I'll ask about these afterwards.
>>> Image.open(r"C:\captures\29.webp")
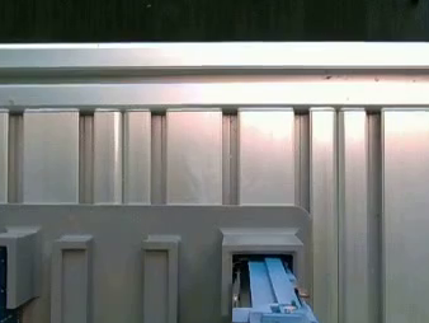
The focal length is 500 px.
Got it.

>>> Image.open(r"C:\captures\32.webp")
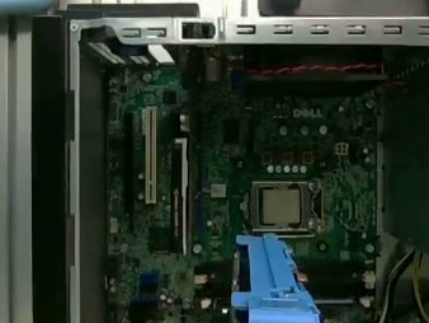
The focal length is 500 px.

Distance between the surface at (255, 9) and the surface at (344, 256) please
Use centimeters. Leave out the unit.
24.2
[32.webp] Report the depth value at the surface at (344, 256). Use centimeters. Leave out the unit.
45.2
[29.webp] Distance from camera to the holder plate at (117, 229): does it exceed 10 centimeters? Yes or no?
Yes
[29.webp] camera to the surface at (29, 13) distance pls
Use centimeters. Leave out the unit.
112.9
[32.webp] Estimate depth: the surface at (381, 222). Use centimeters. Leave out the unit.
45.8
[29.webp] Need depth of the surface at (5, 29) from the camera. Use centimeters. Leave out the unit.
113.2
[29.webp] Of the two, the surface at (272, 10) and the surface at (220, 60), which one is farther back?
surface at (272, 10)
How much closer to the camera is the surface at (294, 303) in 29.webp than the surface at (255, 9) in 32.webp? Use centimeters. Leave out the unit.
30.9
